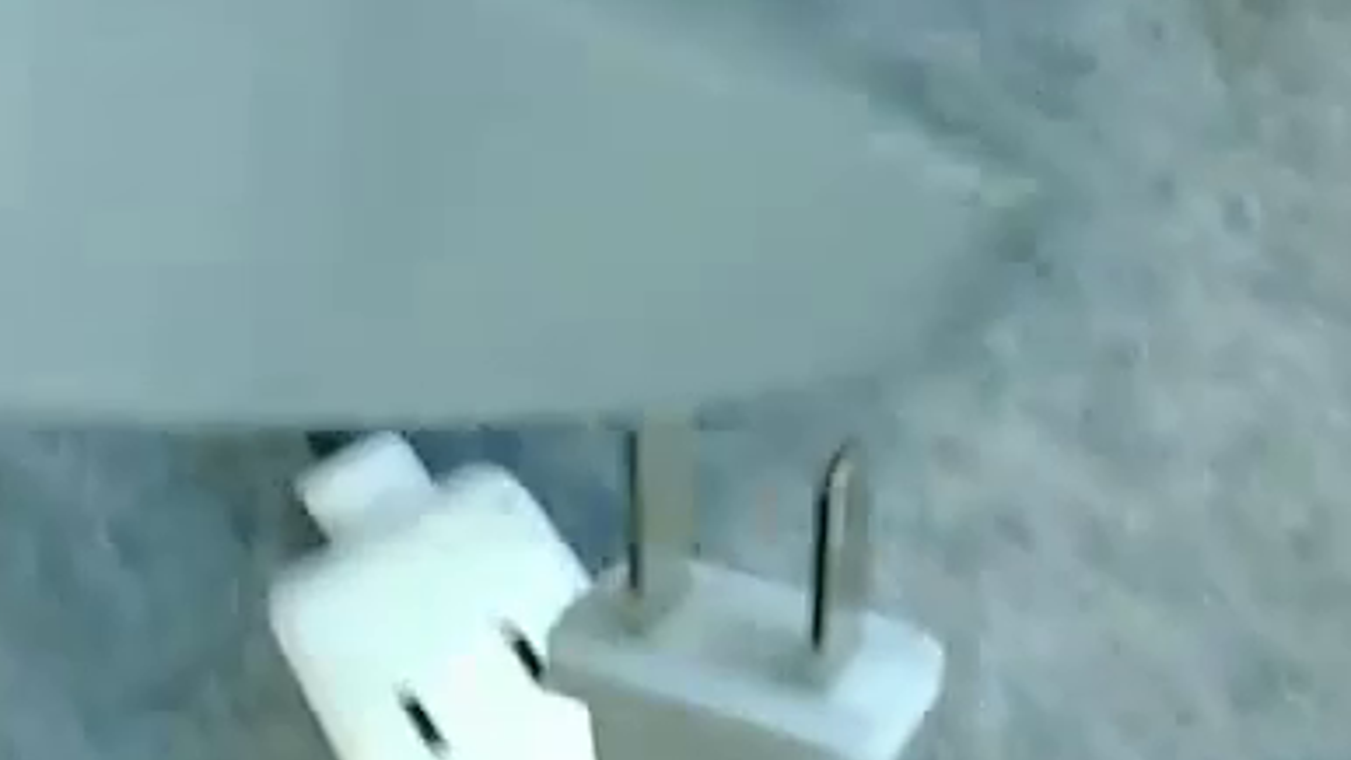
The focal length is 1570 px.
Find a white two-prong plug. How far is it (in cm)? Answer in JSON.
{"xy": [740, 705], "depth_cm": 10.1}
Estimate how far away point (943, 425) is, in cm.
18.3
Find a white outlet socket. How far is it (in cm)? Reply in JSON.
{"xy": [432, 677], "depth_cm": 15.7}
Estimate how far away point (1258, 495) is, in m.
0.19
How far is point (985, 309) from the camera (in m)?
0.18
